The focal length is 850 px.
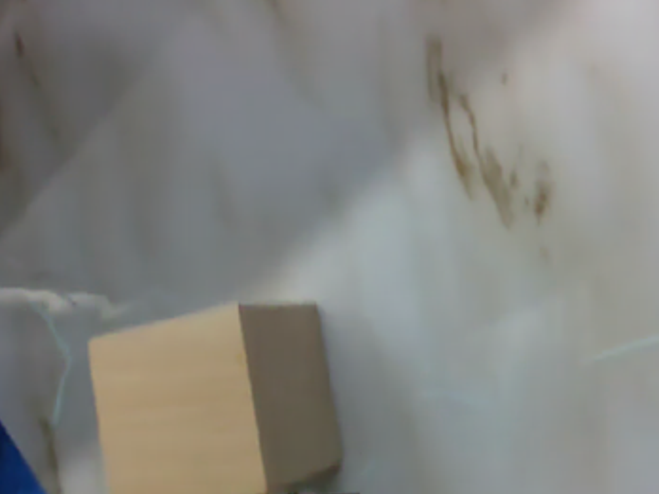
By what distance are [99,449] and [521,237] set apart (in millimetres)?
194

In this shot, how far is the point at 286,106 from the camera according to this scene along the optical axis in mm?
327

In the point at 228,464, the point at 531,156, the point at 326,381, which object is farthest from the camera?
the point at 326,381

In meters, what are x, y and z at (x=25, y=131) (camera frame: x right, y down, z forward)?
(-0.136, -0.052, 0.382)

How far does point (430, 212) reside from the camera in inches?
11.78

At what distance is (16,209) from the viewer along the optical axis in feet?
1.249

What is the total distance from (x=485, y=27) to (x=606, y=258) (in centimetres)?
8.9

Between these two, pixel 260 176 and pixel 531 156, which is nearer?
pixel 531 156

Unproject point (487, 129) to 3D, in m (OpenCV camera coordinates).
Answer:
(0.054, -0.040, 0.293)

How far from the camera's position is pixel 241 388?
259 mm

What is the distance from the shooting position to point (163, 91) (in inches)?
13.83

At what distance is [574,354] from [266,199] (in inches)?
4.98

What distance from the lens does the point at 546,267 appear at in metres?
0.281

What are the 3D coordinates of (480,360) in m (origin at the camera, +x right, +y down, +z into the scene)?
(0.050, 0.038, 0.288)

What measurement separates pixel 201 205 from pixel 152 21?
0.267 feet

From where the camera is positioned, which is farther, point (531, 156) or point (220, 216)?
point (220, 216)

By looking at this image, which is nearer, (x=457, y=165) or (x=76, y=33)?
(x=457, y=165)

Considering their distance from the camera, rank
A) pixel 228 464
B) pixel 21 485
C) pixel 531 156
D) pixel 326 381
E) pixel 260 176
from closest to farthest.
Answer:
pixel 228 464
pixel 531 156
pixel 326 381
pixel 260 176
pixel 21 485

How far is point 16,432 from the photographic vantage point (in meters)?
0.372

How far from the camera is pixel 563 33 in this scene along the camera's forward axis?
0.935ft

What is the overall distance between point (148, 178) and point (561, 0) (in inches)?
6.78

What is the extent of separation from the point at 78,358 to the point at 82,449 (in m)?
0.038

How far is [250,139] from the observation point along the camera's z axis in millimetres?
332
